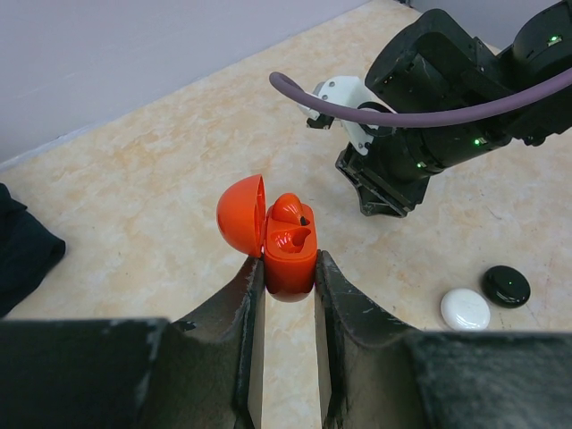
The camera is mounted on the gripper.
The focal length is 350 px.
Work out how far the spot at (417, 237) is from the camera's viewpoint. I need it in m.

The spot at (417, 237) sits about 0.439 m away.

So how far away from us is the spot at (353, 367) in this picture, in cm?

Somewhere near 6.2 cm.

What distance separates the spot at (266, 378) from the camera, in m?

Somewhere near 0.350 m.

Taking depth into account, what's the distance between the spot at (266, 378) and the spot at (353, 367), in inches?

Somewhere around 12.7 in.

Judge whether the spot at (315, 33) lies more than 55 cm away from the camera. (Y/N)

Y

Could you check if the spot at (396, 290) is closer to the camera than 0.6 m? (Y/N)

Y

